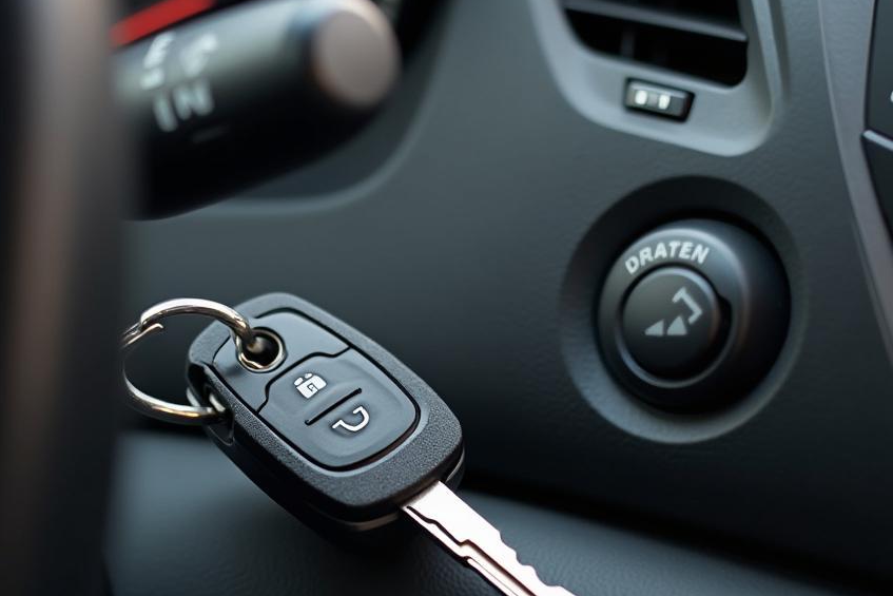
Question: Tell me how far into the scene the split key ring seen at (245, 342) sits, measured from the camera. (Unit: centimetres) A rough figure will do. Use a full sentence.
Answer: The split key ring seen at (245, 342) sits 43 cm from the camera.

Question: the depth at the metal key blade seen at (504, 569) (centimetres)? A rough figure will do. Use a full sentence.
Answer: Looking through the camera, the metal key blade seen at (504, 569) is about 40 cm away.

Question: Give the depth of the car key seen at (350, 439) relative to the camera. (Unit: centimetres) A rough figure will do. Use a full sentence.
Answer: The car key seen at (350, 439) is at a depth of 42 cm.

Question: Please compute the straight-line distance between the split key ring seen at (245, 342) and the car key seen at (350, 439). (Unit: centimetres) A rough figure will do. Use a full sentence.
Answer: The direct distance between the split key ring seen at (245, 342) and the car key seen at (350, 439) works out to 3 cm.

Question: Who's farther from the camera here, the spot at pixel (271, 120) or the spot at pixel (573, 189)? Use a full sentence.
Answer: Of the pair the spot at pixel (271, 120) and the spot at pixel (573, 189), the one farther out is the spot at pixel (573, 189).

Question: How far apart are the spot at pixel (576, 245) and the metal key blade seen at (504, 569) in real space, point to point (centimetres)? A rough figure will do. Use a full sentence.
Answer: The vector from the spot at pixel (576, 245) to the metal key blade seen at (504, 569) has a length of 7 cm.

